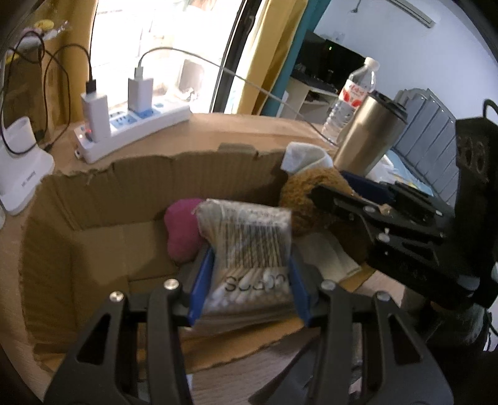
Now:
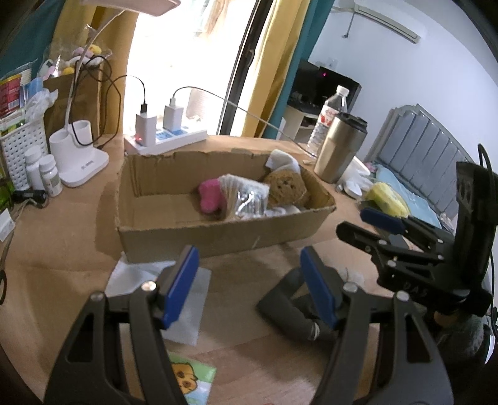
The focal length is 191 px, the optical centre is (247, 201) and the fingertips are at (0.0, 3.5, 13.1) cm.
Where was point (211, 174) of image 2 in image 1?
[184, 191]
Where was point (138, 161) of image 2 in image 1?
[60, 184]
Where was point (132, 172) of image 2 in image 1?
[56, 199]
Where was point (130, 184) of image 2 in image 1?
[57, 215]
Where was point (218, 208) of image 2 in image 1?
[196, 255]
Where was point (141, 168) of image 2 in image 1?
[67, 192]
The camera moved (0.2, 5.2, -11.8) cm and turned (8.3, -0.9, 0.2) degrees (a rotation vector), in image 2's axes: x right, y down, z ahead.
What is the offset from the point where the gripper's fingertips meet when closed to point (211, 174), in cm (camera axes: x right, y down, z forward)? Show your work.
Same point in image 1: (184, 191)
Lens distortion: small
Corrected for the turn = (184, 191) rotated by (-8.3, 0.9, -0.2) degrees = (187, 219)
Disparity in y = 219 - 174 = 45 px
Pixels from centre = 219 - 201 = 18 px
Depth = (focal length * move down - pixels from centre * move ahead) / disparity = (191 * 5.2 - 18 * (-11.8)) / 45 = (993.2 - (-212.4)) / 45 = 1205.6 / 45 = 26.8 cm
Right of the camera = (x - centre x) * depth / focal length = (211 - 247) * 26.8 / 191 = -5.1 cm
Down from the camera = (y - centre y) * depth / focal length = (174 - 201) * 26.8 / 191 = -3.8 cm
Offset = (right, down, depth) - fingertips = (-5.1, -3.8, 26.8) - (0.0, 3.5, 13.1) = (-5.1, -7.3, 13.7) cm
Would closing now pinch that exact spot? no
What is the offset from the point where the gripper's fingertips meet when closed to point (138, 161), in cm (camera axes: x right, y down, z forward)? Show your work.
Same point in image 1: (60, 184)
Lens distortion: too large to triangulate
Depth: about 21.2 cm
Right of the camera: about -13.9 cm
Down from the camera: about -5.1 cm
Offset = (right, down, depth) - fingertips = (-13.9, -5.1, 21.2) - (0.0, 3.5, 13.1) = (-13.9, -8.6, 8.1) cm
Would closing now pinch that exact spot? no
